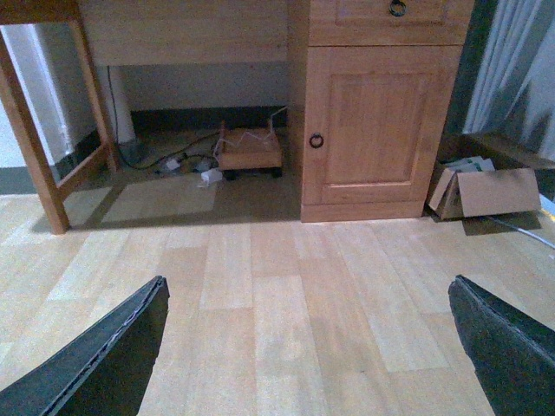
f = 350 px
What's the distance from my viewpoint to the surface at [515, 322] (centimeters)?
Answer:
7.7 centimeters
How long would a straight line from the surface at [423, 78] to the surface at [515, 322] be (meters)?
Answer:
1.015 meters
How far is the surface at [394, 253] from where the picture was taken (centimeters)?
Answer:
99.1 centimeters
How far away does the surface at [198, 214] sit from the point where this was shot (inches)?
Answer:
46.8 inches
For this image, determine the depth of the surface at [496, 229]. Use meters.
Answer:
1.077 meters
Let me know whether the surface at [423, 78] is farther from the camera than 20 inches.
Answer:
yes
